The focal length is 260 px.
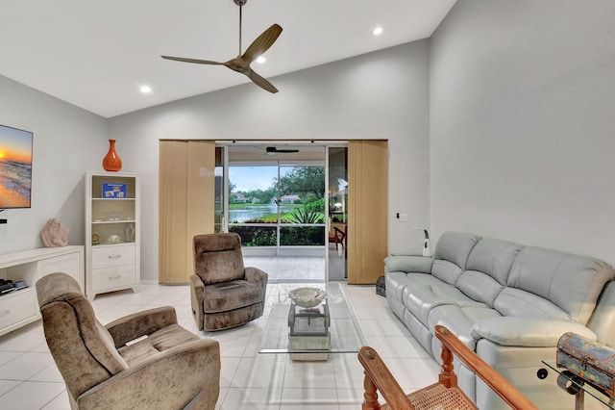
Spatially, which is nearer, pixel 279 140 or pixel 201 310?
pixel 201 310

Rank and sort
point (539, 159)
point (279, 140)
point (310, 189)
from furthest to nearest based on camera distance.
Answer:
point (310, 189)
point (279, 140)
point (539, 159)

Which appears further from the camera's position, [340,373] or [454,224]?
[454,224]

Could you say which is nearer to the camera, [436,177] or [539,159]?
[539,159]

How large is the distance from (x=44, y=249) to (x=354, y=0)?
4.71m

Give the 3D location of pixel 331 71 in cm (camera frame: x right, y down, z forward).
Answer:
(39, -221, 427)

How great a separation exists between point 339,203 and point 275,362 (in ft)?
9.09

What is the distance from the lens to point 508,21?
8.50 feet

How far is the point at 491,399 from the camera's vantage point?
1.52m

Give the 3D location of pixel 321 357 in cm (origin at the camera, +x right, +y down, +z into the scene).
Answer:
(12, 133, 225)

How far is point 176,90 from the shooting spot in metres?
3.98

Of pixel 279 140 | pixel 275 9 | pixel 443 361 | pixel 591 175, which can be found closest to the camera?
pixel 443 361

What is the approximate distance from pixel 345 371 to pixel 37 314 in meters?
3.41

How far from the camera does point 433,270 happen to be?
3.25 m

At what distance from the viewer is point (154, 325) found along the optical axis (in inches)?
76.9

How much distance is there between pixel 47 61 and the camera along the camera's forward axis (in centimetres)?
278

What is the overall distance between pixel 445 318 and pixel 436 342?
271mm

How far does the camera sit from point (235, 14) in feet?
8.89

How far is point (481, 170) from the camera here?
2.98m

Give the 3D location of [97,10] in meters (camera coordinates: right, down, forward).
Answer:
(-1.89, -1.75, 2.32)

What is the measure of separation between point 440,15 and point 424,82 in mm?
874

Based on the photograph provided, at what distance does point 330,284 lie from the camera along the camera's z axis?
3750 mm

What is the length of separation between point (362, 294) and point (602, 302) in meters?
2.62
